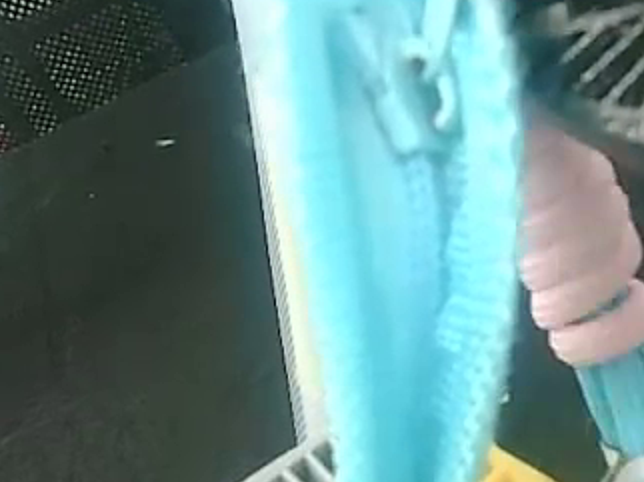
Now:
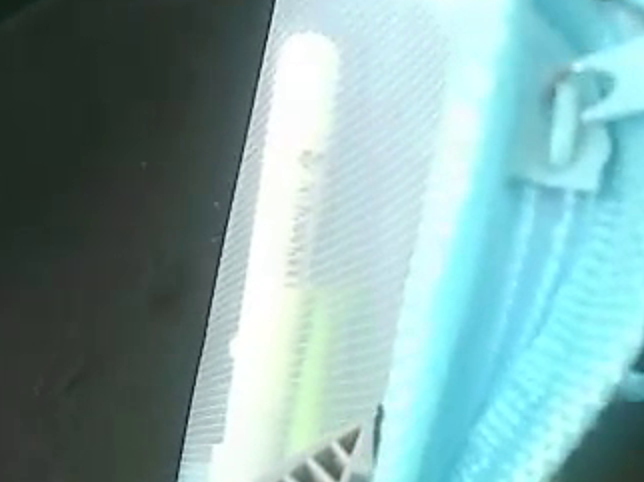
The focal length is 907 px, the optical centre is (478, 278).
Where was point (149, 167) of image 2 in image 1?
hidden
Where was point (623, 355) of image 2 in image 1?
moved
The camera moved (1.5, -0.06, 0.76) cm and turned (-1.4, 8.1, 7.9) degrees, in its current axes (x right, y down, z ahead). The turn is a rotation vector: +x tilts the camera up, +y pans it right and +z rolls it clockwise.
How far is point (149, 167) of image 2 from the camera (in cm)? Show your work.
In image 1: hidden, so can't triangulate
Depth by eye ≈ 38.9 cm
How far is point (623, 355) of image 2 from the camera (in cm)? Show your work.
In image 1: it moved, so can't triangulate
Depth by eye ≈ 9.7 cm
